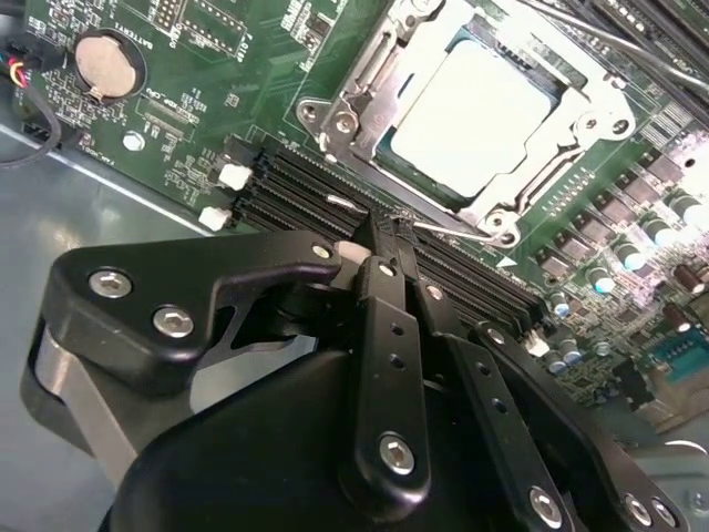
Work out how far the surface at (51, 362) is from the camera's viewpoint.
Answer: around 2.8 inches
farther from camera: the surface at (519, 398) than the surface at (151, 54)?
Answer: no
I need to know which is nearer the camera, the surface at (273, 28) or the surface at (216, 221).
Answer: the surface at (273, 28)
Camera-wise, the surface at (462, 435) or the surface at (639, 339), which is closer?
Answer: the surface at (462, 435)
How far from the surface at (273, 28) is the surface at (216, 221)?
Answer: around 2.8 inches
